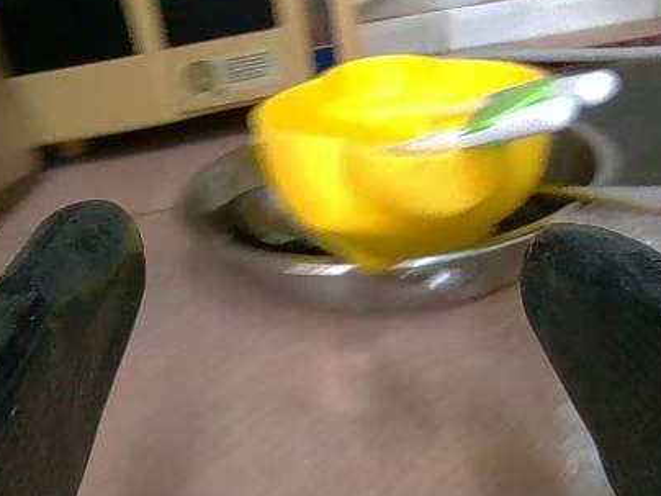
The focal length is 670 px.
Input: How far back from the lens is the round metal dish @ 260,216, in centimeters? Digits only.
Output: 27.2
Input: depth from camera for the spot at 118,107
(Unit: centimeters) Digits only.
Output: 39.4
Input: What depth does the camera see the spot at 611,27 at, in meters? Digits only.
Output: 0.574
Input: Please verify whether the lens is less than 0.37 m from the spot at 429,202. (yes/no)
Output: yes
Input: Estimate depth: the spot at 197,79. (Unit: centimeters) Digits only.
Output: 39.4
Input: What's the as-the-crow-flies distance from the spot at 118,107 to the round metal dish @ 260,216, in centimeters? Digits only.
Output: 17.4
